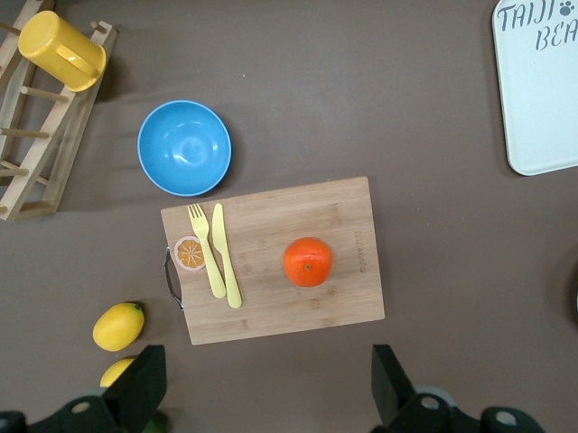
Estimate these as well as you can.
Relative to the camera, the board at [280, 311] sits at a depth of 58 centimeters.
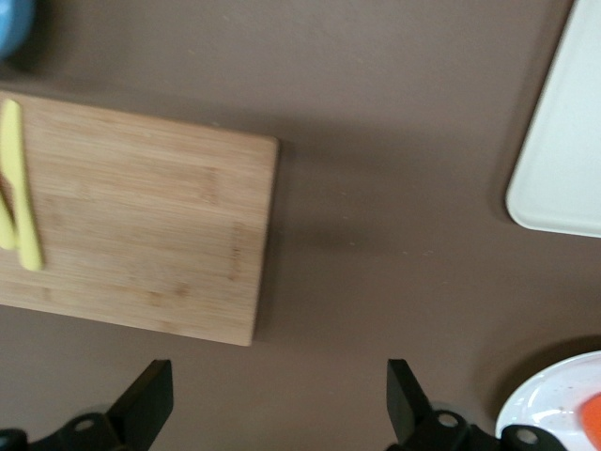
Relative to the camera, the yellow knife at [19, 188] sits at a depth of 35 centimeters.
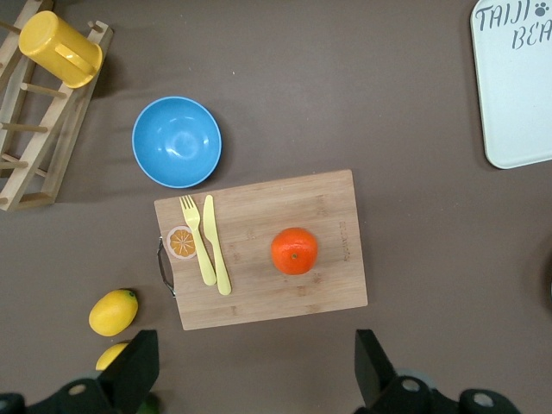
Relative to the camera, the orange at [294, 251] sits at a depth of 50 centimeters.
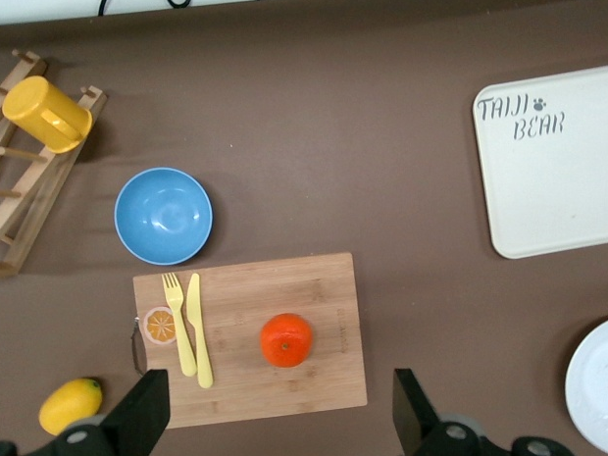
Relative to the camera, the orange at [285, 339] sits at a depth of 51 centimeters.
